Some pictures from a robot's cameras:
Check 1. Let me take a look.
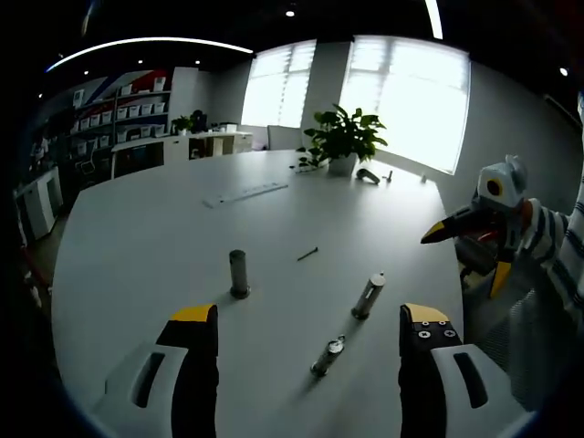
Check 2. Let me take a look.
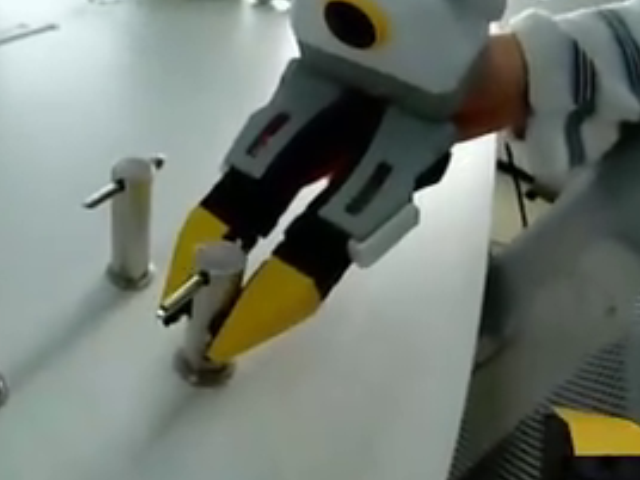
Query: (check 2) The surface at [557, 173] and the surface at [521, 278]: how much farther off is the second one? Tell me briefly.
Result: About 74 millimetres further away.
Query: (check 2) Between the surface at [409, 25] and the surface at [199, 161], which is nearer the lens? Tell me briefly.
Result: The surface at [409, 25].
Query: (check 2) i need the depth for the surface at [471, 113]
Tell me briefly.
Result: Around 225 millimetres.
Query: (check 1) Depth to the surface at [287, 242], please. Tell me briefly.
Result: 359 millimetres, roughly.
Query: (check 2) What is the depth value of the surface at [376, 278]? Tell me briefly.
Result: Roughly 303 millimetres.
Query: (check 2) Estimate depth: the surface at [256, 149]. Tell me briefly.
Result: Looks like 216 millimetres.
